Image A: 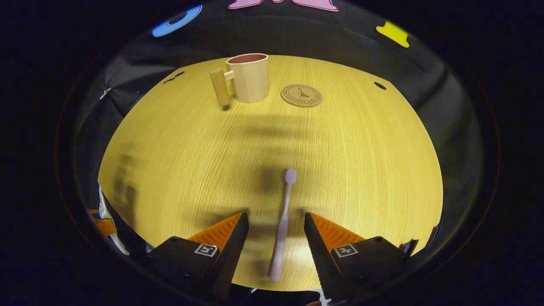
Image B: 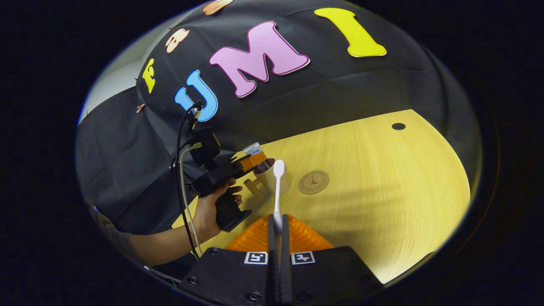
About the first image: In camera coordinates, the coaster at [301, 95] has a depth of 10.0 in.
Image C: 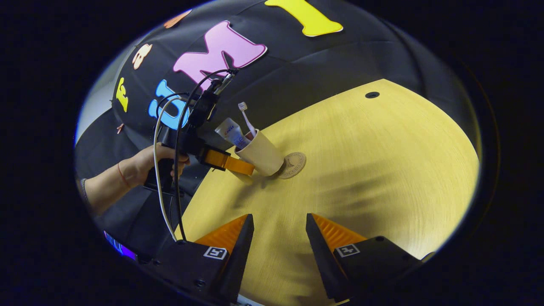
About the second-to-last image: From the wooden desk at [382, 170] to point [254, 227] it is 12.1 in.
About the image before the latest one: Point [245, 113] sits 24.9 in from the camera.
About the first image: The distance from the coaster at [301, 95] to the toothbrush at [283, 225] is 10.5 in.
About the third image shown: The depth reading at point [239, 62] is 15.4 in.
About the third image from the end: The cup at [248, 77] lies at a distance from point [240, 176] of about 7.1 in.
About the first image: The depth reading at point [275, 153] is 7.6 in.
